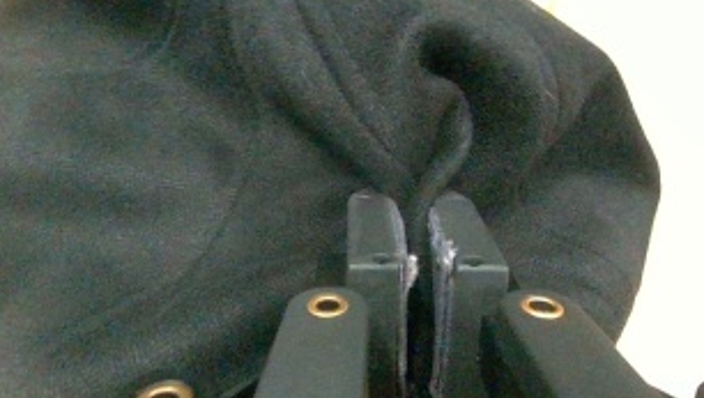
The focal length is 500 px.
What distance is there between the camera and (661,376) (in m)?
0.208

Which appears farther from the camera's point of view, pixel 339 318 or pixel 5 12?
pixel 5 12

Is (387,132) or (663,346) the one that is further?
(663,346)

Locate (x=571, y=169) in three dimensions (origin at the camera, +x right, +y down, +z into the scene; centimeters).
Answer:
(7.2, -1.0, 16.3)

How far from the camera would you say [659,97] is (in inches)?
10.89

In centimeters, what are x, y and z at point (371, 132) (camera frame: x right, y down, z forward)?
(0.5, -1.9, 14.0)

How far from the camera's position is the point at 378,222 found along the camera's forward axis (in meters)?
0.096

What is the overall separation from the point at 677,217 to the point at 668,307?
4.9 centimetres

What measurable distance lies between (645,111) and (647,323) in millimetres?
119

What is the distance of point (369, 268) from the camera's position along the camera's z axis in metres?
0.081

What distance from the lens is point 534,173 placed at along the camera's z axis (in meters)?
0.157

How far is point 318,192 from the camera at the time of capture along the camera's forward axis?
0.146 meters

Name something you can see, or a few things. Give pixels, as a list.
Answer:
- soft black fabric cap (215,162)

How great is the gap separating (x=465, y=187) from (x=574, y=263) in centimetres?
3.8

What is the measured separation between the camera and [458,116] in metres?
0.142

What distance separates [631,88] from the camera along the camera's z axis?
27.6 centimetres

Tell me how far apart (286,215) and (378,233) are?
5.7 cm

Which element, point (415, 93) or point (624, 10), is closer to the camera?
point (415, 93)
